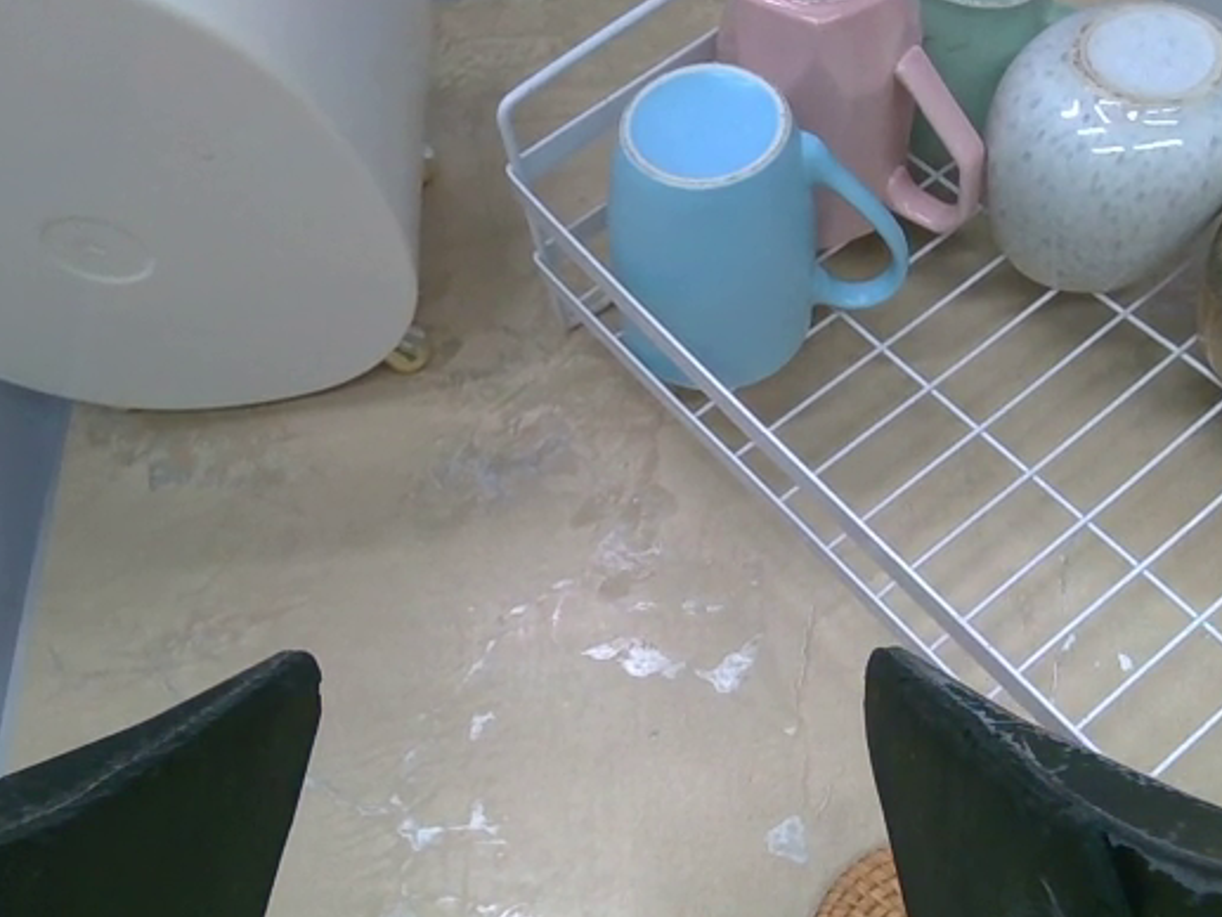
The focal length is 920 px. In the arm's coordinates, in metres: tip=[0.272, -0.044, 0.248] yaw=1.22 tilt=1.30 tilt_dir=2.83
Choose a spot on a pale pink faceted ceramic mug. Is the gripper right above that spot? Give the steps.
Pale pink faceted ceramic mug: at (821, 17)
Where the gripper would land: (696, 848)
Gap right in the picture ≈ 0.064 m
Gap up in the picture ≈ 0.251 m
Picture right, in the arm's axes = (cos(yaw), sin(yaw)) = (cos(1.22), sin(1.22)) = (0.344, 0.939)
Picture up, in the arm's axes = (-sin(yaw), cos(yaw)) = (-0.939, 0.344)
Move = gap right × picture right + gap up × picture up = 0.064 × (0.344, 0.939) + 0.251 × (-0.939, 0.344) = (-0.214, 0.146) m
Target = tip + move = (0.272, -0.044) + (-0.214, 0.146) = (0.058, 0.102) m
Length of the move = √((-0.214)² + 0.146²) = 0.259 m
Lined up (within 0.02 m)? 0.259 ≥ 0.02, so no
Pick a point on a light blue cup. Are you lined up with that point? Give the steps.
Light blue cup: at (715, 166)
Where the gripper would land: (696, 848)
Gap right in the picture ≈ 0.024 m
Gap up in the picture ≈ 0.192 m
Picture right, in the arm's axes = (cos(yaw), sin(yaw)) = (cos(1.22), sin(1.22)) = (0.344, 0.939)
Picture up, in the arm's axes = (-sin(yaw), cos(yaw)) = (-0.939, 0.344)
Move = gap right × picture right + gap up × picture up = 0.024 × (0.344, 0.939) + 0.192 × (-0.939, 0.344) = (-0.172, 0.089) m
Target = tip + move = (0.272, -0.044) + (-0.172, 0.089) = (0.100, 0.045) m
Length of the move = √((-0.172)² + 0.089²) = 0.194 m
Lined up (within 0.02 m)? 0.194 ≥ 0.02, so no
